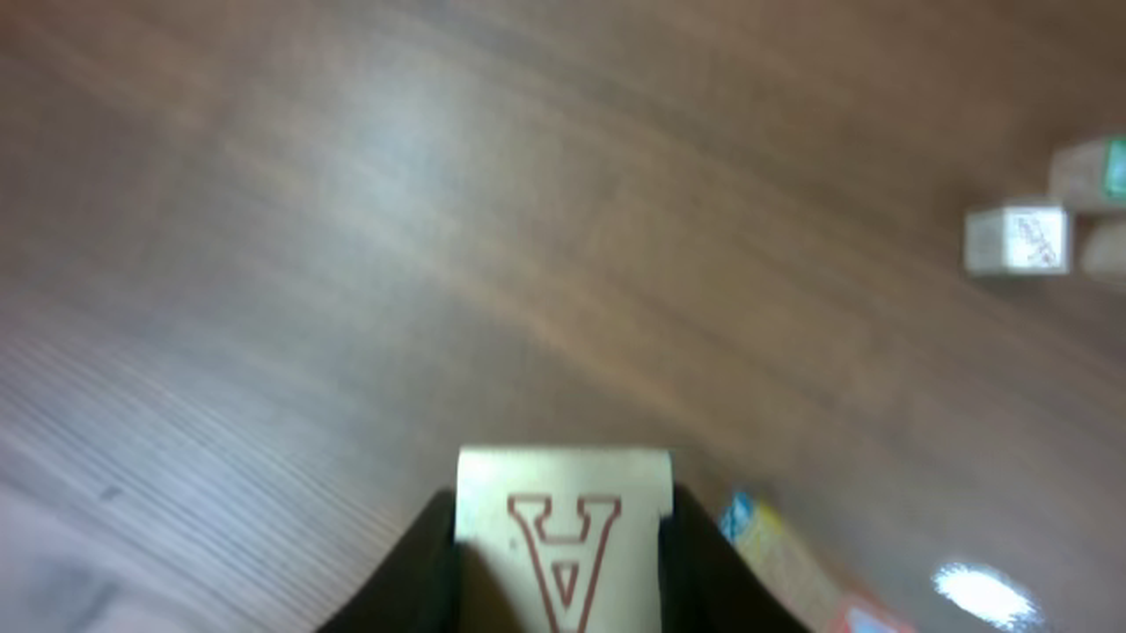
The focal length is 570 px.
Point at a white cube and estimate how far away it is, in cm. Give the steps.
Position in the image: (1017, 234)
Endpoints: (1017, 204), (1017, 275)
Span in the image = 275 − 204 = 71 px
Real span ≈ 3.5 cm
Depth = focal length × real span ÷ span in the image = 570 × 3.5 ÷ 71 = 28.1 cm
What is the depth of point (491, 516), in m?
0.086
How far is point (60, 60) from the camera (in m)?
0.312
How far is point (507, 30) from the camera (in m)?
0.311
